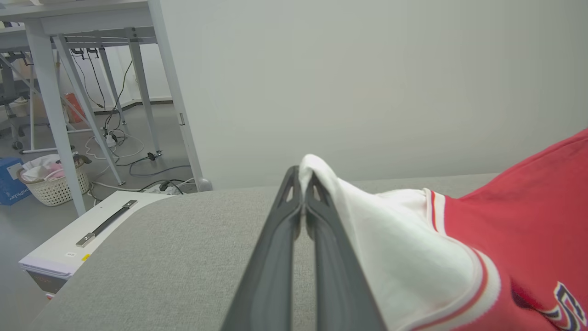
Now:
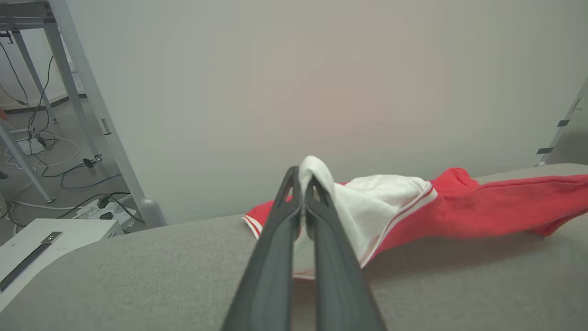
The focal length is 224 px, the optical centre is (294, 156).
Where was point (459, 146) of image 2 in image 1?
[475, 148]
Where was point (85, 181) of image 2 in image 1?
[149, 170]
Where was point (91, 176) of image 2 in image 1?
[152, 167]
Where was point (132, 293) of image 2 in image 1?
[203, 218]
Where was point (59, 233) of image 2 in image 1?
[135, 201]
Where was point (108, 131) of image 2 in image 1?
[183, 123]
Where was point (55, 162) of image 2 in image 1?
[125, 155]
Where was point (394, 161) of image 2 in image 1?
[411, 159]
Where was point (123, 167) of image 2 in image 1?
[190, 151]
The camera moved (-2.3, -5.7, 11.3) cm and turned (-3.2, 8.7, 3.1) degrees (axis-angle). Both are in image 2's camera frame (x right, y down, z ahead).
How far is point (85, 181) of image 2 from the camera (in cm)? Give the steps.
Match in image 1: (149, 170)
Lens distortion: too large to triangulate
Depth by eye ≈ 107.2 cm
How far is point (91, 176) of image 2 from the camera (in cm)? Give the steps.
Match in image 1: (152, 167)
Lens distortion: too large to triangulate
Depth by eye ≈ 111.4 cm
